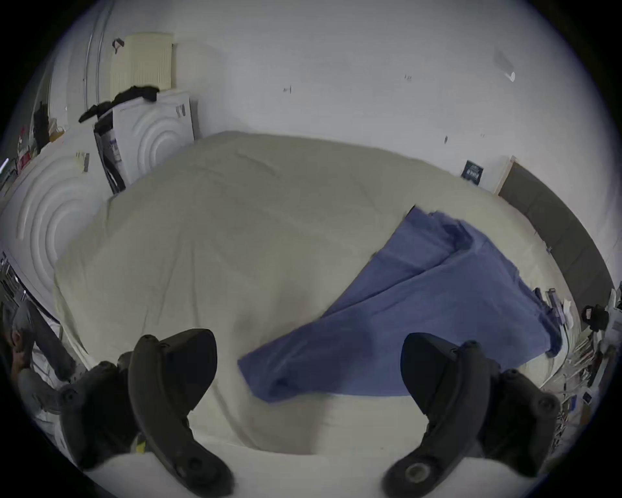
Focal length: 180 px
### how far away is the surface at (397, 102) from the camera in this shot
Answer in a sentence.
The camera sees the surface at (397, 102) at a depth of 71.8 centimetres.

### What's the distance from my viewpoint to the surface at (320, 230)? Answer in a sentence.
Along the camera's viewing axis, the surface at (320, 230) is 32.2 centimetres out.

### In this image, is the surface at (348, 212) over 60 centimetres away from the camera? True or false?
false

